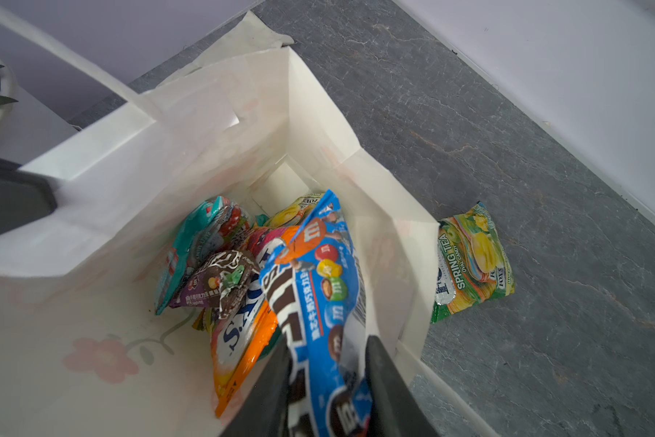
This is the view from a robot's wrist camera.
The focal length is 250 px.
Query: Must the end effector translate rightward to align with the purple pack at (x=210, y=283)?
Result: no
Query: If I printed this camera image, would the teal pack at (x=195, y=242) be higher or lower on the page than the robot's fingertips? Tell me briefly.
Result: The teal pack at (x=195, y=242) is higher in the camera image.
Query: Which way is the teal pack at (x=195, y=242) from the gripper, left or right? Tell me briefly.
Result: Left for the teal pack at (x=195, y=242).
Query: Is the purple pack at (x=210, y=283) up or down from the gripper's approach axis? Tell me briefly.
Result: The gripper should go down.
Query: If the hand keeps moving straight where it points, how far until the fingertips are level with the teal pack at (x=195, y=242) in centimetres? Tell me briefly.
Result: It's 14 cm.
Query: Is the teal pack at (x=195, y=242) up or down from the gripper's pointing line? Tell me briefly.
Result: It's down.
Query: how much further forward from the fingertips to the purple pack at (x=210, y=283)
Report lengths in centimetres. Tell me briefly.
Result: I'd say 9 cm.
